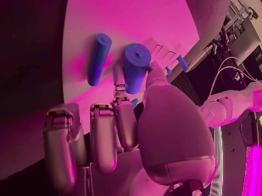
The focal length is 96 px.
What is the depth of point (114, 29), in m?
0.084
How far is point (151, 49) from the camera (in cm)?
13.5
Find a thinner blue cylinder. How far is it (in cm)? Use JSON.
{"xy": [98, 60], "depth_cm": 8.0}
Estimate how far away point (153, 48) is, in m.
0.133
